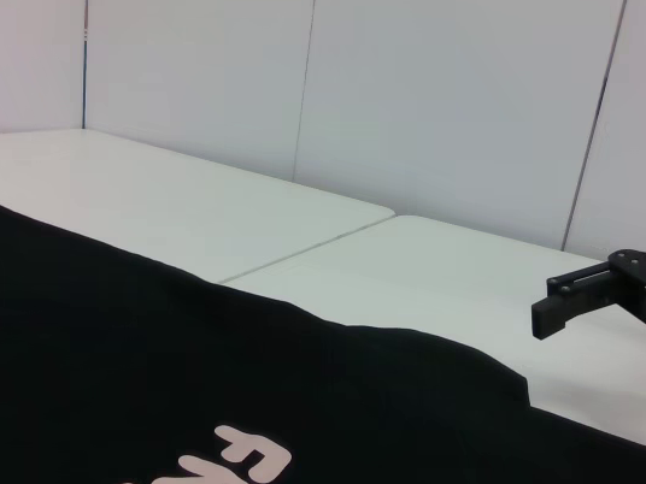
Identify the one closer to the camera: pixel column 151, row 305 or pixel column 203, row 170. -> pixel column 151, row 305
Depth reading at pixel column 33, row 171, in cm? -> approx. 84.0 cm
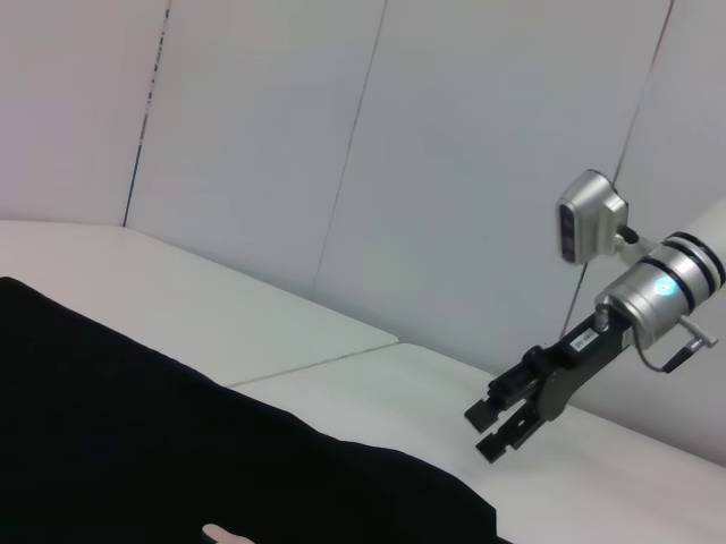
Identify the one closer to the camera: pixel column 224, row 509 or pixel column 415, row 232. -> pixel column 224, row 509
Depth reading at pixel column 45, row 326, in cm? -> approx. 62.8 cm
